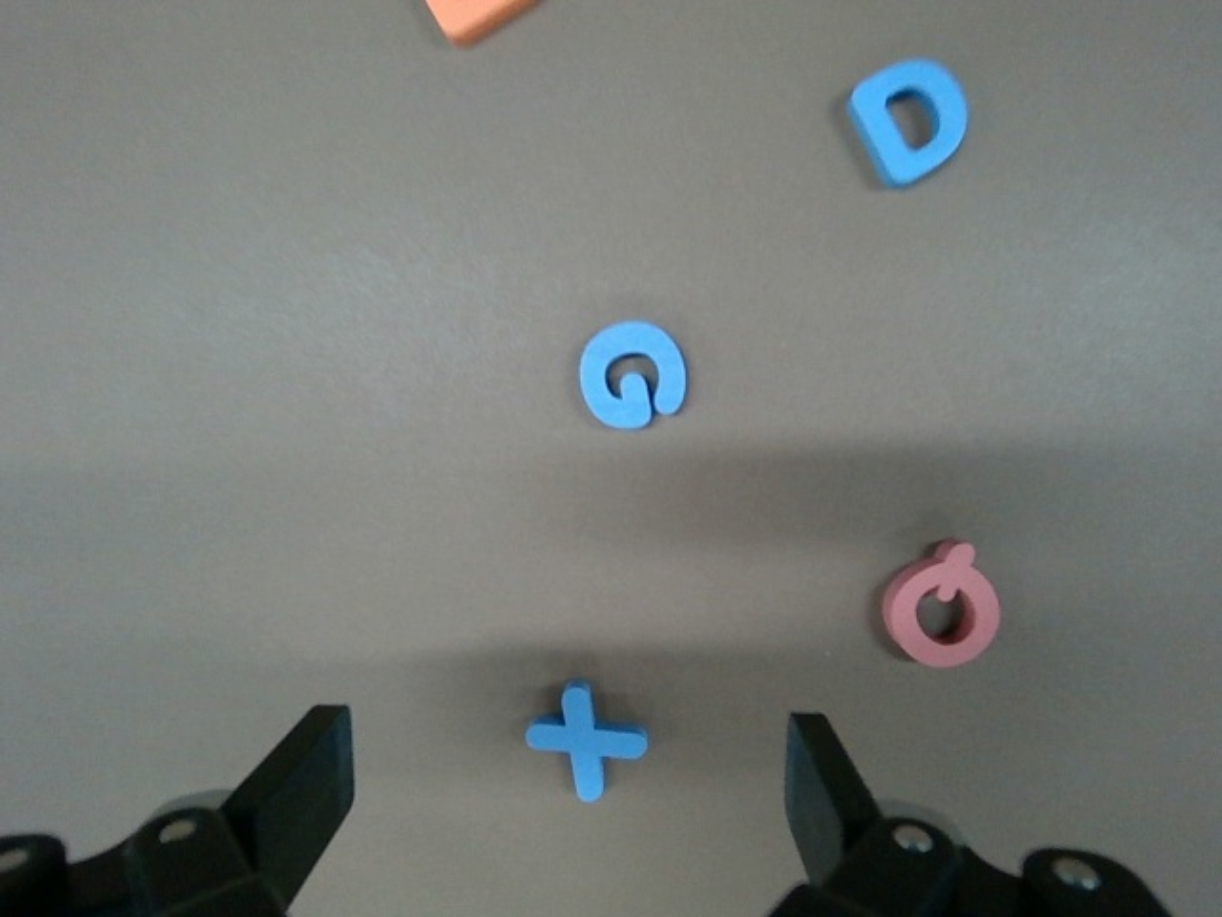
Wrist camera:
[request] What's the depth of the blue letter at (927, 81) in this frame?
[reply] It's roughly 21.2 centimetres from the lens.
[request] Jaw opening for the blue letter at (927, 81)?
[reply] About 3.1 centimetres.
